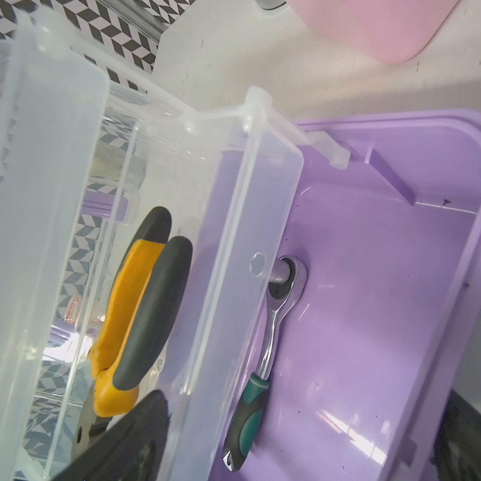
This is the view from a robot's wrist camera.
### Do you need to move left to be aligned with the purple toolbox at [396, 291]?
Nope.

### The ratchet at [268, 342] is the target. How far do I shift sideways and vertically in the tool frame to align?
Left: 0.5 cm; down: 5.8 cm.

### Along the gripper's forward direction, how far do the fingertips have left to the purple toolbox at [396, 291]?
6.4 cm.

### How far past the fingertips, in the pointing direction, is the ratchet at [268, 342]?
8.4 cm.

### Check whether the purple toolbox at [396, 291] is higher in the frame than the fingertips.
Yep.

